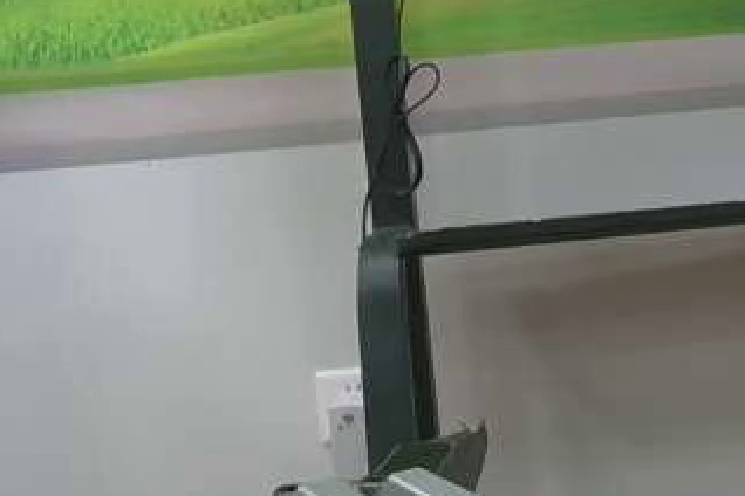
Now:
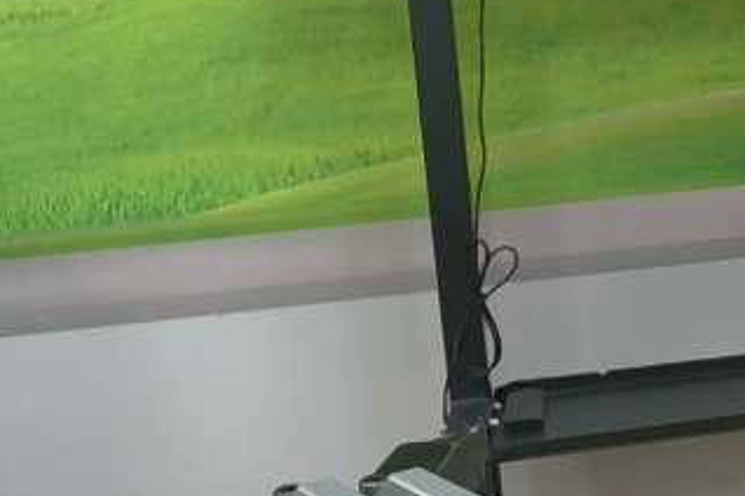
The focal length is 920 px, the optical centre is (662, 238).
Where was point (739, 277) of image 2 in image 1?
[677, 131]
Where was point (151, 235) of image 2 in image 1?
[78, 78]
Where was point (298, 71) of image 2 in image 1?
out of view
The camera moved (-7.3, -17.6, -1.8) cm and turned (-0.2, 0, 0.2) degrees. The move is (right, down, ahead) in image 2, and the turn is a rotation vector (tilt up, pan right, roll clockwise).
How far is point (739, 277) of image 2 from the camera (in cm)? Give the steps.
Same point in image 1: (677, 131)
Lens distortion: small
Corrected for the turn = (677, 131) rotated by (0.2, 0, -0.2) degrees = (677, 128)
Disparity in y = 128 - 277 = -149 px
Pixels from centre = 128 - 238 = -110 px
Depth = (focal length * move down - pixels from centre * move ahead) / disparity = (920 * (-17.6) - (-110) * (-1.8)) / (-149) = (-16192 - 198) / (-149) = -16390 / (-149) = 110.0 cm
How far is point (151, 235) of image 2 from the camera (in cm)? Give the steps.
Same point in image 1: (78, 78)
Lens distortion: too large to triangulate
Estimated depth ≈ 102.0 cm
